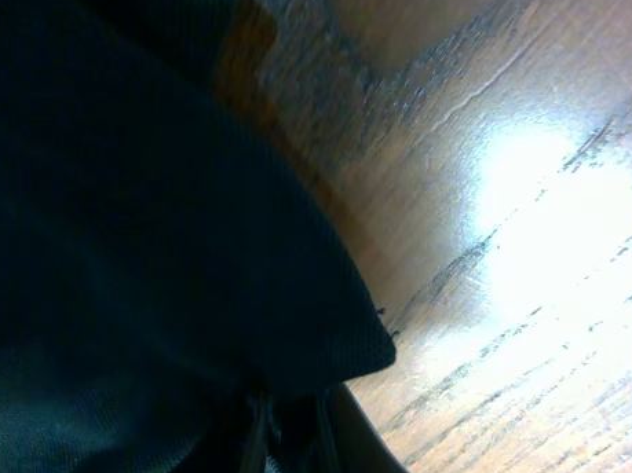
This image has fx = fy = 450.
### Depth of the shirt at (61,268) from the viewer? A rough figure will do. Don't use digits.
eight centimetres

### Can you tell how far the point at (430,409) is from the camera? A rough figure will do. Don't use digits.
ten centimetres

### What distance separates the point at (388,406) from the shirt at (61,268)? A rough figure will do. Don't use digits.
seven centimetres

